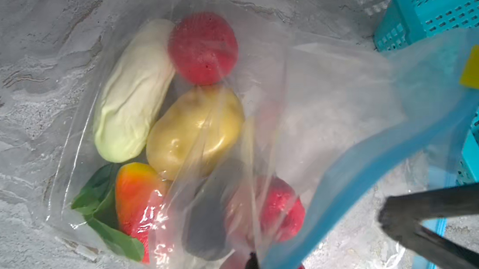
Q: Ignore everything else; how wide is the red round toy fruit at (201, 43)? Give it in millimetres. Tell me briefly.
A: roughly 60mm
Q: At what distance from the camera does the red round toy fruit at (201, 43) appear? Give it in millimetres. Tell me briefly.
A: Maybe 258mm.
